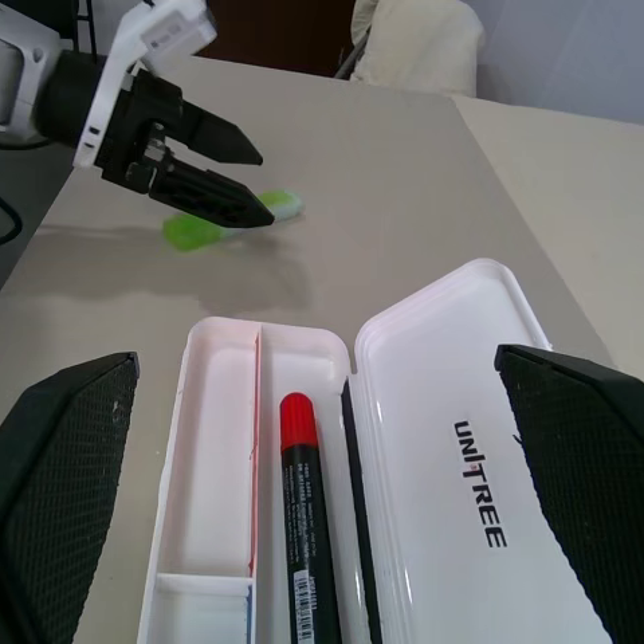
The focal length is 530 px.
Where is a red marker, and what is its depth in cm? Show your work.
Position in the image: (305, 523)
Endpoints: (285, 521), (326, 517)
Size in pixels = √((326 − 285)² + (521 − 517)²) = 41 px
True size ≈ 1.7 cm
Depth = focal length × true size ÷ size in pixels = 530 × 1.7 ÷ 41 = 22.0 cm
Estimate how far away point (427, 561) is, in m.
0.210
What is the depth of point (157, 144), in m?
0.294
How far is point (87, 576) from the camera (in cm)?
7.4
